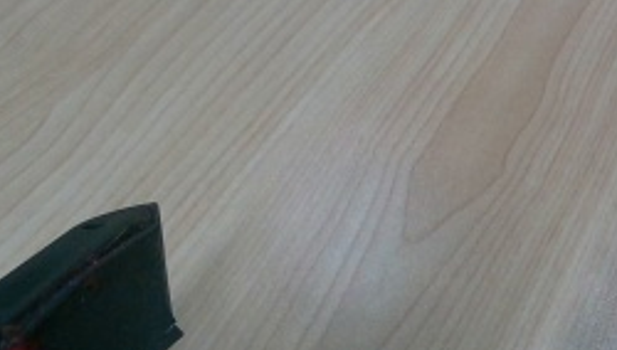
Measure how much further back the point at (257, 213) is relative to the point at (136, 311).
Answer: 7.5 centimeters
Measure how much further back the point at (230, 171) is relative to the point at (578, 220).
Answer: 3.3 centimeters
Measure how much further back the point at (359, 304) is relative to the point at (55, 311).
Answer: 6.6 centimeters
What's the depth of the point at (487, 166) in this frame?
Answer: 14.3 centimeters
